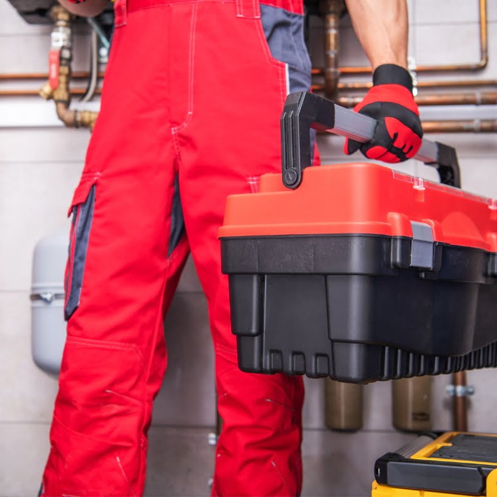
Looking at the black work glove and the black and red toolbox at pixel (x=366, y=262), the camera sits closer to the black and red toolbox.
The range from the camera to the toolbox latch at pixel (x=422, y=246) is 4 ft.
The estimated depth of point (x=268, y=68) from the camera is 5 ft.
